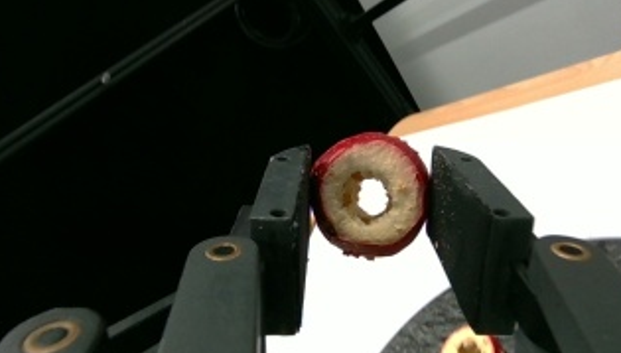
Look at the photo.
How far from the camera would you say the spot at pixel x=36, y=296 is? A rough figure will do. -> 45 inches or so.
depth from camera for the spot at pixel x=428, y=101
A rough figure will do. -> It's 71 inches away.
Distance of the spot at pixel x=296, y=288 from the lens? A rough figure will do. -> 3 inches.
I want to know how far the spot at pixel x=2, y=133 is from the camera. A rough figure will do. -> Approximately 44 inches.
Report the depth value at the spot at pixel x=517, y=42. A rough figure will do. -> It's 55 inches away.
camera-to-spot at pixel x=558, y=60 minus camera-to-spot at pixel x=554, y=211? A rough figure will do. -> by 42 inches
